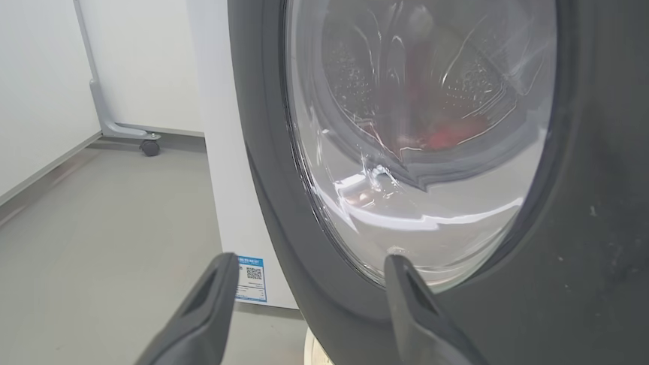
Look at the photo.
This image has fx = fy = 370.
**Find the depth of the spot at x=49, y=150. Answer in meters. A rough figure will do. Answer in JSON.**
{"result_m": 1.02}

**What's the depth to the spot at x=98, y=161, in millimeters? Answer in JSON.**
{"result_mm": 1164}

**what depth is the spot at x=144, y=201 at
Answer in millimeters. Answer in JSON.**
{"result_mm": 965}

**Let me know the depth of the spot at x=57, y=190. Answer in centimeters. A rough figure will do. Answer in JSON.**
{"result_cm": 100}

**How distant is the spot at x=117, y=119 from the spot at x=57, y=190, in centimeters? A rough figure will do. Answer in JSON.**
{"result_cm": 32}

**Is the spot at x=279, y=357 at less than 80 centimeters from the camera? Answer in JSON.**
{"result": true}

